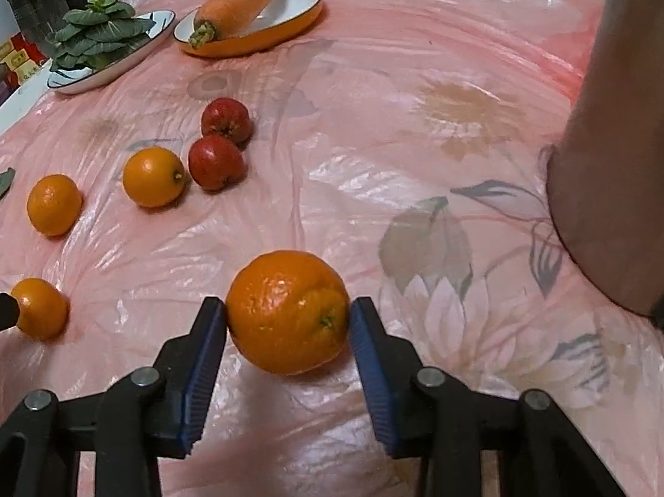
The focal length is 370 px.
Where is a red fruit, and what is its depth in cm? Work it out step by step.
Position in the image: (215, 162)
Edge pixels: (190, 174), (239, 150)
Size in pixels = sqrt((239 - 190)^2 + (174 - 150)^2) = 55 px
True size ≈ 3.3 cm
Depth = focal length * true size / size in pixels = 370 * 3.3 / 55 = 22.2 cm
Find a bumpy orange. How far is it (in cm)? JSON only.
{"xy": [289, 304], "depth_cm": 11.2}
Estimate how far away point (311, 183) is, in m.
0.205
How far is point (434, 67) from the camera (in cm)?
25.1
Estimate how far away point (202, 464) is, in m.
0.119
